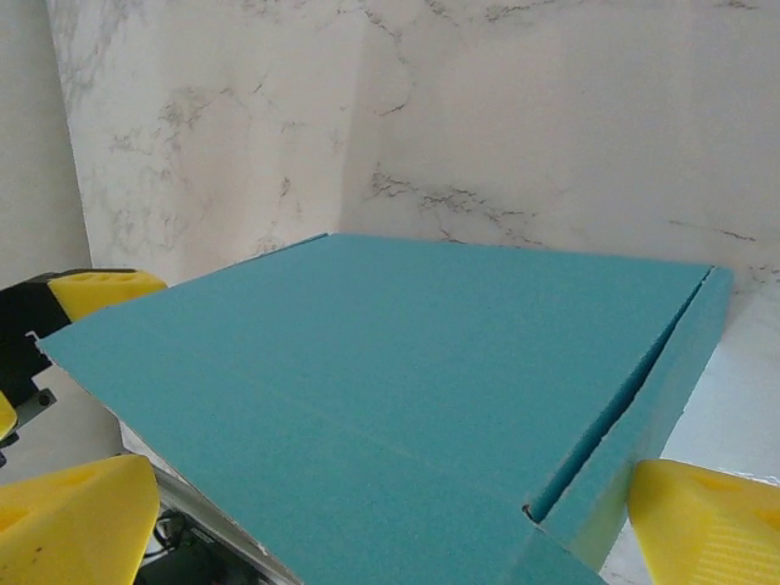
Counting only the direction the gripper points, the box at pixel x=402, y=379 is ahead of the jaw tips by 1.1 inches.
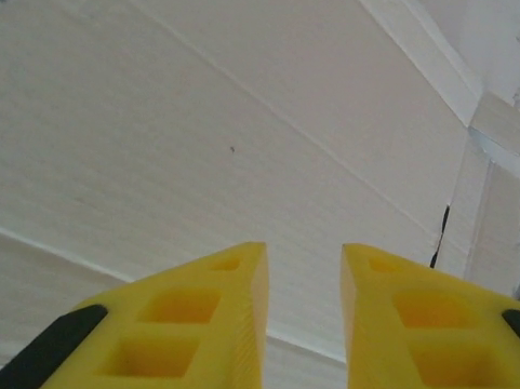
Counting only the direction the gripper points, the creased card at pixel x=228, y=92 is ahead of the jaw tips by 2.3 inches.
